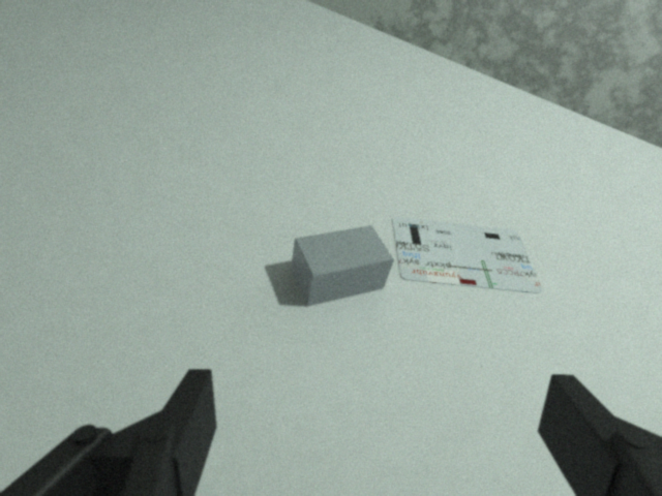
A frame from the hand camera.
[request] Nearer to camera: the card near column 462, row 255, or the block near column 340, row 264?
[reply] block
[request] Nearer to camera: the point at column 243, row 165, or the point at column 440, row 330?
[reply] point at column 440, row 330
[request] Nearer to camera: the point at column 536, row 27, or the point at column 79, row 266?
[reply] point at column 79, row 266
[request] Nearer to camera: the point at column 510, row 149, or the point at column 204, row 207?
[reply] point at column 204, row 207
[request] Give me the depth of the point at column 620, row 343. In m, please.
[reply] 0.244
